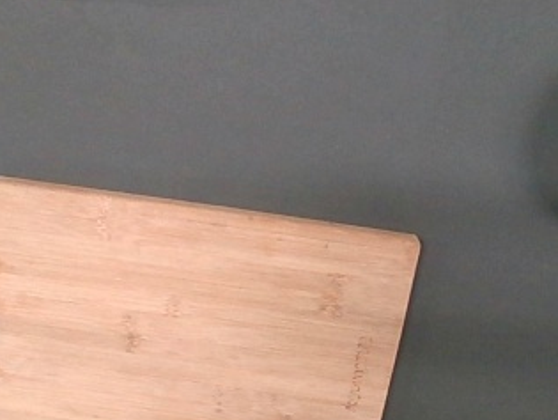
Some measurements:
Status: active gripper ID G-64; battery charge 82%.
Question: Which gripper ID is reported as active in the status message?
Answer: The active gripper ID is G-64.

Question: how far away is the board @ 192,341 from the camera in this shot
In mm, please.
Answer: Estimated at 546 mm.

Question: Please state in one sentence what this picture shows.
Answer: The picture shows part of a light brown wooden board with a rounded corner, lying on a plain dark grey surface.

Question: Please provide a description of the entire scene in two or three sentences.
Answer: A light brown board with visible grain and darker flecks extends into view from the lower left. It rests on a plain dark grey surface that fills the rest of the view. A darker, blurry shape is partly visible at the right edge.

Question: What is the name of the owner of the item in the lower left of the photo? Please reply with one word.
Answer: Unknown

